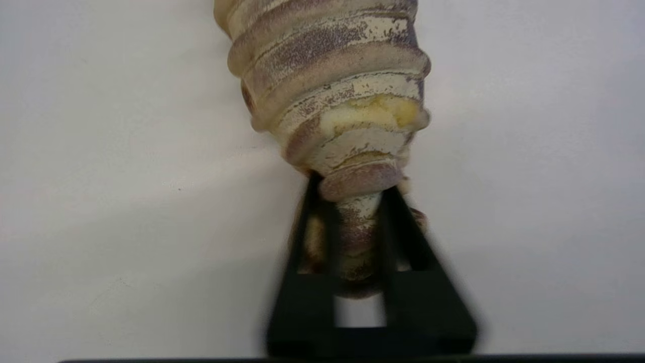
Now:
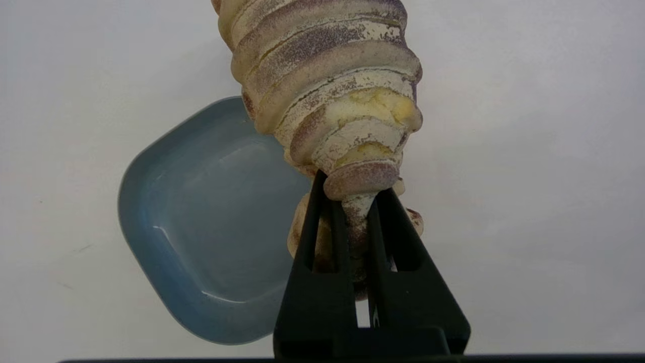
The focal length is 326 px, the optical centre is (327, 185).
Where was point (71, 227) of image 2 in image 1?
out of view
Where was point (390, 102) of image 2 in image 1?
moved
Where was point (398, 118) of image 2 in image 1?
moved
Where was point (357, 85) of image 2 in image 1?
moved
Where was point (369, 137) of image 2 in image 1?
moved
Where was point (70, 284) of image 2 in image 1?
out of view
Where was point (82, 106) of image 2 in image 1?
out of view
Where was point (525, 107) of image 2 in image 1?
out of view
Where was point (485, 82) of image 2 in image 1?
out of view
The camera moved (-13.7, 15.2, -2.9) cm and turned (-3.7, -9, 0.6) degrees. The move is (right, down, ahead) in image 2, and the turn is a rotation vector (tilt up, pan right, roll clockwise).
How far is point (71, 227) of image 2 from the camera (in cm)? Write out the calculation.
Match in image 1: out of view, so can't triangulate
Estimated depth ≈ 23.4 cm
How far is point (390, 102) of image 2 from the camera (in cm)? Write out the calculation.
Match in image 1: it moved, so can't triangulate
Estimated depth ≈ 9.5 cm
